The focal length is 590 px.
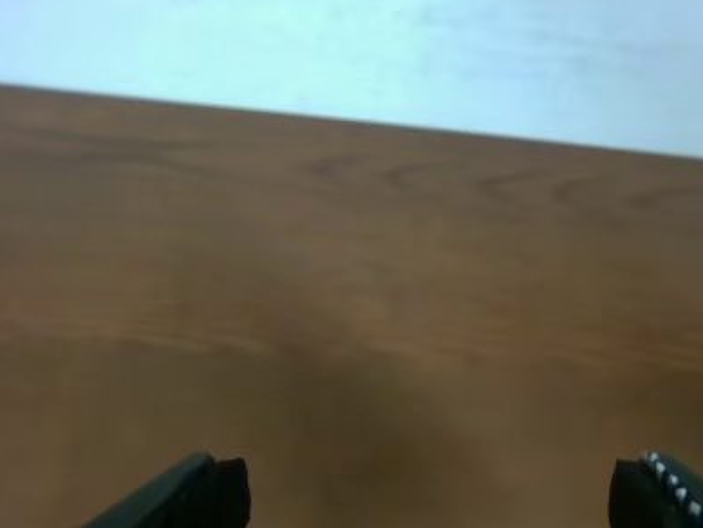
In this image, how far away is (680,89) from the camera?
67.9cm

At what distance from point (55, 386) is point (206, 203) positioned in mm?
234

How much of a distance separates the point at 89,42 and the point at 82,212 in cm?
21.4

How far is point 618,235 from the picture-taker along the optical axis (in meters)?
0.64

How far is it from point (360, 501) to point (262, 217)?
315 mm

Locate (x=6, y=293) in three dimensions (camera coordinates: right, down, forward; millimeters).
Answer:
(-300, 27, 558)

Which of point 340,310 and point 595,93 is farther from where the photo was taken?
point 595,93

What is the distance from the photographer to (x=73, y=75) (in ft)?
2.43

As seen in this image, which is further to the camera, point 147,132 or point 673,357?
point 147,132

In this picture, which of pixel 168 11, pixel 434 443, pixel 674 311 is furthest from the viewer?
pixel 168 11

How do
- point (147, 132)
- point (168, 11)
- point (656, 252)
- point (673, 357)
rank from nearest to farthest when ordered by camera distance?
1. point (673, 357)
2. point (656, 252)
3. point (168, 11)
4. point (147, 132)

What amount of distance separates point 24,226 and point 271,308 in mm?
258

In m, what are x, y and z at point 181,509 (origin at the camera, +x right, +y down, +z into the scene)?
(-0.023, 0.034, 0.084)

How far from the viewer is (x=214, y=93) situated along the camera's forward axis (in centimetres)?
74.1

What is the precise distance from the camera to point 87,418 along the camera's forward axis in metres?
0.48

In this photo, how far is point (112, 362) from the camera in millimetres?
516

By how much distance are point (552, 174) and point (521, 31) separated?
0.17m

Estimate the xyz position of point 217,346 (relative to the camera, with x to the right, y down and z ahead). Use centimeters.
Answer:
(-11.4, 7.2, 52.9)

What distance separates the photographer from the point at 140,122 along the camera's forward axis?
2.395ft

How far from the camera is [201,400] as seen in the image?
0.49 meters

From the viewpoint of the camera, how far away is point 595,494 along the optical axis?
44.4 cm

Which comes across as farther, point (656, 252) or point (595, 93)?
point (595, 93)

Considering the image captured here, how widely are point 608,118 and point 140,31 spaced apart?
565mm
